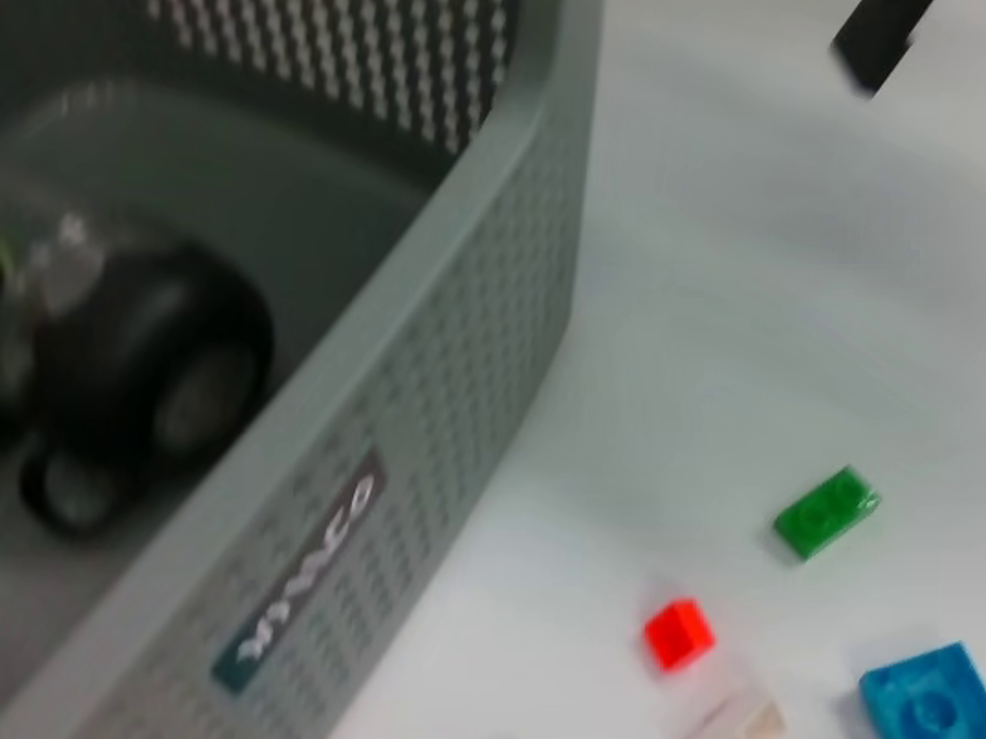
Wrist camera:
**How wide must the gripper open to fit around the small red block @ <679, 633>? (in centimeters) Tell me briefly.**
Something like 1.8 centimeters.

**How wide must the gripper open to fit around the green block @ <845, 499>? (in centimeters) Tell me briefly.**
Something like 1.6 centimeters.

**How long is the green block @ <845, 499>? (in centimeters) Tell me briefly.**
About 3.3 centimeters.

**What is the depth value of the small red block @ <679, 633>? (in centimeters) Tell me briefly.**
It's about 32.4 centimeters away.

